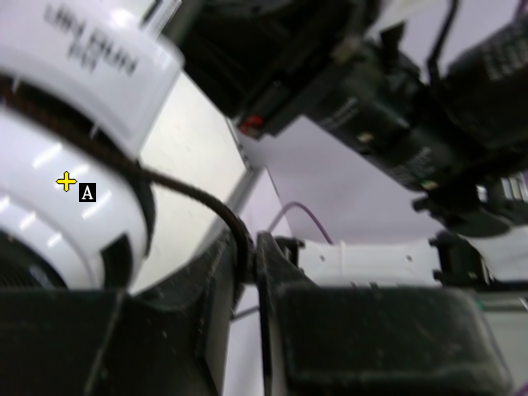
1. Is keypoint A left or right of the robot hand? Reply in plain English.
That's left.
